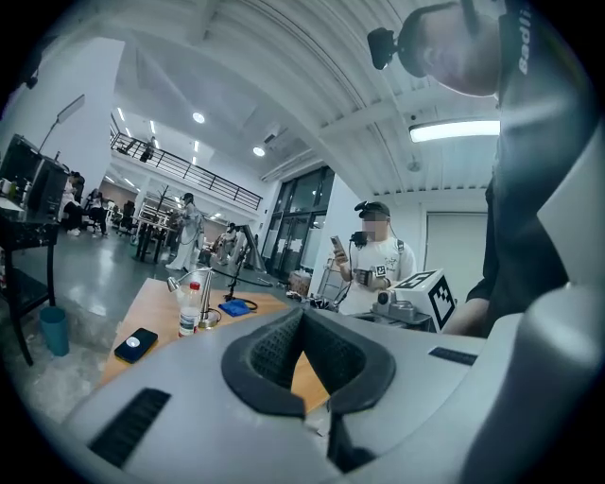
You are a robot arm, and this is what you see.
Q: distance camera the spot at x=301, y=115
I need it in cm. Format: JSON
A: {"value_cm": 140.1}
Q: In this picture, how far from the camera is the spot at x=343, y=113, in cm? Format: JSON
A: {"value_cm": 136.7}
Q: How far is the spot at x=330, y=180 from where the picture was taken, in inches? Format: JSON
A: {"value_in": 178.0}
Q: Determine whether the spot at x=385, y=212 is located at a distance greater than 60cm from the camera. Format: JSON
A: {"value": true}
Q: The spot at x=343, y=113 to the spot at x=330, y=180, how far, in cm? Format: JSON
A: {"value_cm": 321.8}
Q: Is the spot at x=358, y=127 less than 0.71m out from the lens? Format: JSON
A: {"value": false}
